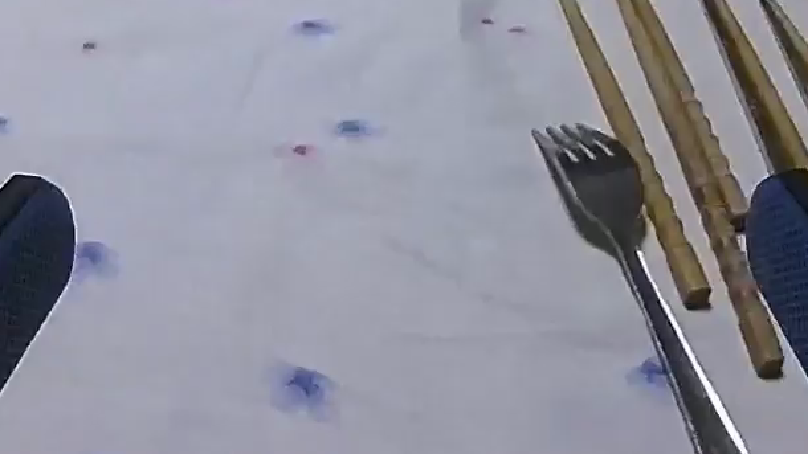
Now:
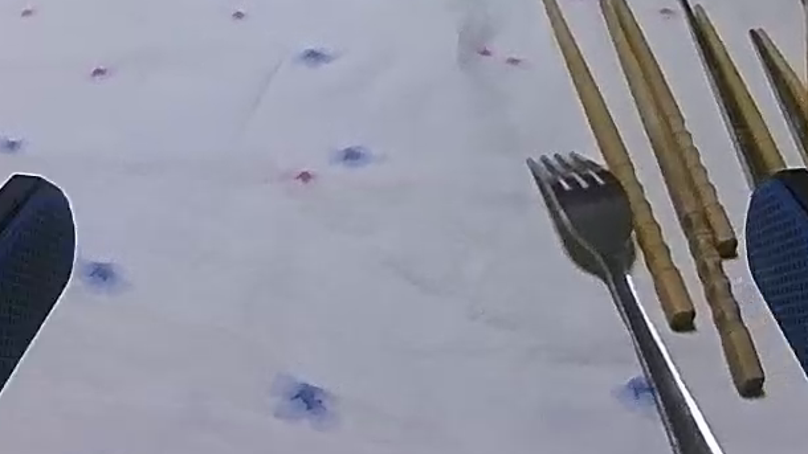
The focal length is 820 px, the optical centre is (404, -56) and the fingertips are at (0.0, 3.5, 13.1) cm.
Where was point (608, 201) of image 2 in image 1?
[618, 174]
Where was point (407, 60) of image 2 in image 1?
[408, 31]
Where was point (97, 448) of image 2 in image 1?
[85, 441]
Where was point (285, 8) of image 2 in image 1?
out of view
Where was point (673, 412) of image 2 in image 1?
[689, 395]
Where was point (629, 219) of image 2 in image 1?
[640, 192]
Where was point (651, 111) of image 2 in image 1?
[660, 81]
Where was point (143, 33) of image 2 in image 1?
[137, 8]
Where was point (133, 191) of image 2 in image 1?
[125, 171]
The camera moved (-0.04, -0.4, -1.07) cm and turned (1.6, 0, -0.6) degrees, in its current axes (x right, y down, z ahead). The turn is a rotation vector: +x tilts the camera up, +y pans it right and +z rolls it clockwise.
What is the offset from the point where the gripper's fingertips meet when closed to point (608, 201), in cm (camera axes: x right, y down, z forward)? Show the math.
Same point in image 1: (618, 174)
Lens distortion: too large to triangulate
Depth by eye ≈ 23.9 cm
Right of the camera ≈ 6.3 cm
Down from the camera ≈ 7.9 cm
From the fingertips = (right, down, depth) − fingertips = (6.3, 7.9, 23.9) − (0.0, 3.5, 13.1) = (6.3, 4.4, 10.8) cm
Is that point where the fingertips would close? no
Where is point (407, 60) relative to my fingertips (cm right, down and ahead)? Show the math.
Same point in image 1: (408, 31)
Lens distortion: small
Without the rotation = (408, 31) rotated by (-1.6, 0, 0.6) degrees = (407, 54)
Disparity in y = 54 − 60 = -6 px, too small to triangulate
Depth by eye ≈ 33.9 cm
Right of the camera = (x − centre x) × depth / focal length = (407 − 404) × 33.9 / 820 = 0.1 cm
Down from the camera = (y − centre y) × depth / focal length = (60 − (-56)) × 33.9 / 820 = 4.8 cm
From the fingertips = (right, down, depth) − fingertips = (0.1, 4.8, 33.9) − (0.0, 3.5, 13.1) = (0.1, 1.3, 20.8) cm
Is that point where the fingertips would close? no
